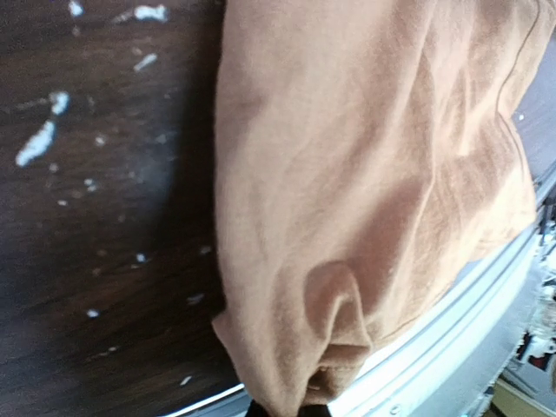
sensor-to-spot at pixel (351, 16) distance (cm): 6.7
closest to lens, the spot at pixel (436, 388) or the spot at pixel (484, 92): spot at pixel (484, 92)
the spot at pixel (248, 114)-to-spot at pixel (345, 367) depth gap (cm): 2.3
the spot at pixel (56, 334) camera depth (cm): 5.6
